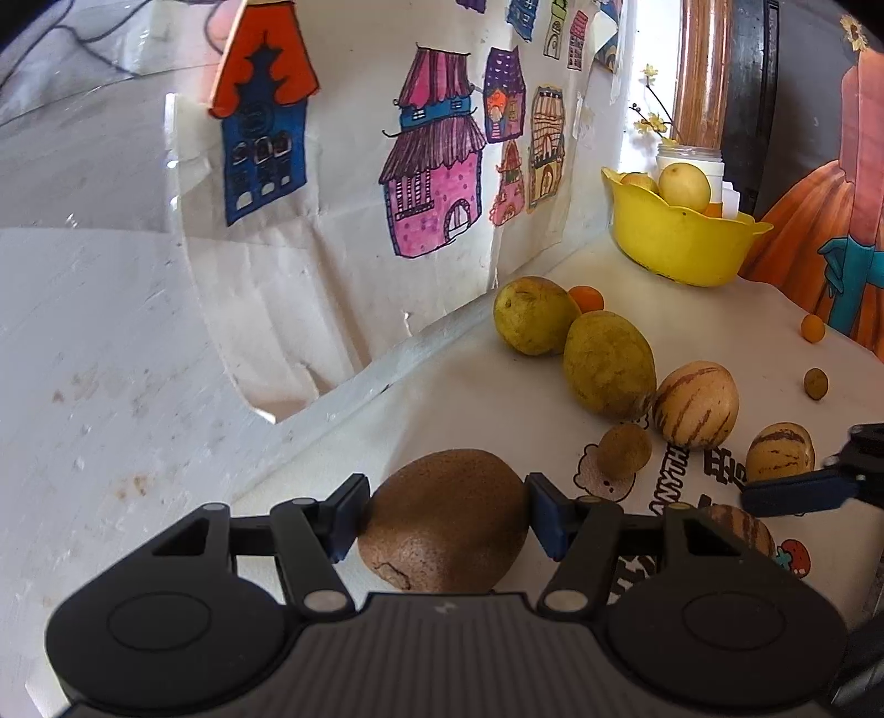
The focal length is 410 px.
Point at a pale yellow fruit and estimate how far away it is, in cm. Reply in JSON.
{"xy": [535, 312], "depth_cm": 24.2}
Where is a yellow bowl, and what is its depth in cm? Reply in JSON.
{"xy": [685, 245], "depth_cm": 35.3}
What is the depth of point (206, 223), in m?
0.111
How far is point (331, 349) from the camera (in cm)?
15.8
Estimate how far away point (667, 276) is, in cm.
39.8
